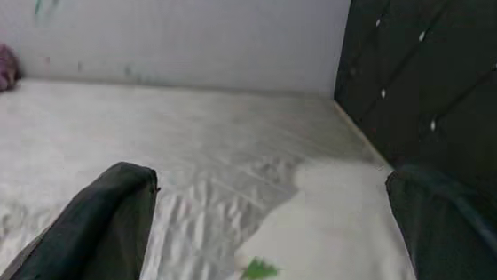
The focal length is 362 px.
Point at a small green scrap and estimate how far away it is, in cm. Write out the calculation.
Pixel: (259, 270)
Edge pixels: (245, 269), (277, 269)
Size in pixels = 277 − 245 = 32 px
Physical size ≈ 4.0 cm
Depth = focal length × physical size ÷ size in pixels = 362 × 4.0 ÷ 32 = 45.2 cm
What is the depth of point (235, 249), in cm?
67.2
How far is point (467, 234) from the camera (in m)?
0.070
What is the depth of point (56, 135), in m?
0.998
